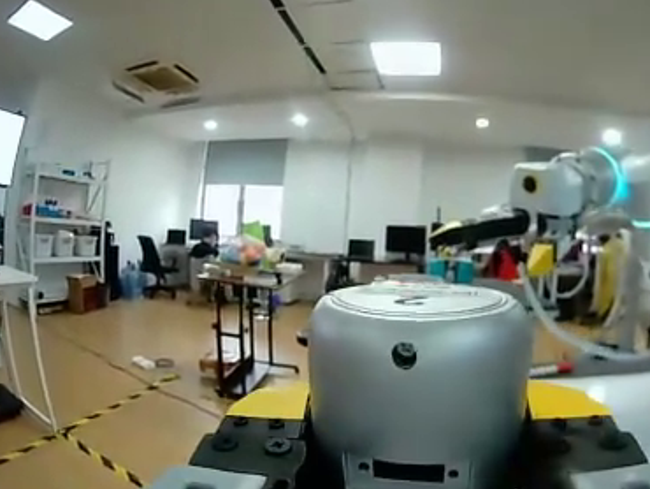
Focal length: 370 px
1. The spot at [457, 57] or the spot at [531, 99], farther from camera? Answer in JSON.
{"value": "spot at [531, 99]"}
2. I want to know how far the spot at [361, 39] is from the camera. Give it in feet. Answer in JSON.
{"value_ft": 9.1}
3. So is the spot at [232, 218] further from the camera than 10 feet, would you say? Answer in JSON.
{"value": true}
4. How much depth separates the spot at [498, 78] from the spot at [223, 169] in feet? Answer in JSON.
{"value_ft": 7.7}
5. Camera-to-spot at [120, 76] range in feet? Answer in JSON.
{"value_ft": 11.3}
